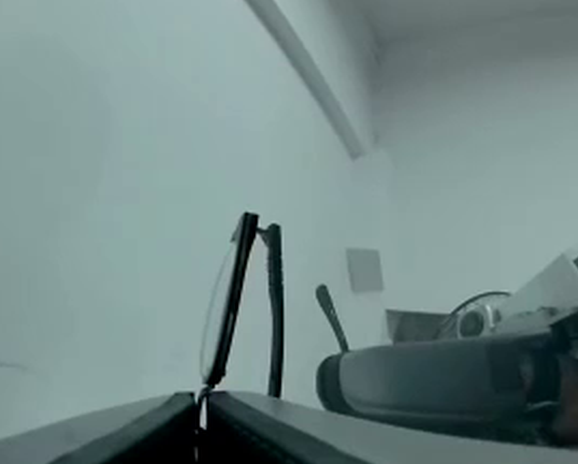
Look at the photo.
Measured from the camera, the point at (142, 336) is 1.7ft away.
Out of the point at (411, 312) and the point at (267, 56), closest to the camera is the point at (267, 56).
The distance from the camera to the point at (396, 291) is 5.0ft.
The camera sees the point at (147, 243) at a depth of 1.8ft.
The range from the camera to the point at (480, 286) is 4.7ft.
The distance from the point at (147, 243) to the point at (142, 336) is 0.6ft.
The z-distance from the camera to the point at (327, 153) is 4.5ft.
Going straight from the point at (480, 286) to the point at (411, 312) covers 1.1ft.
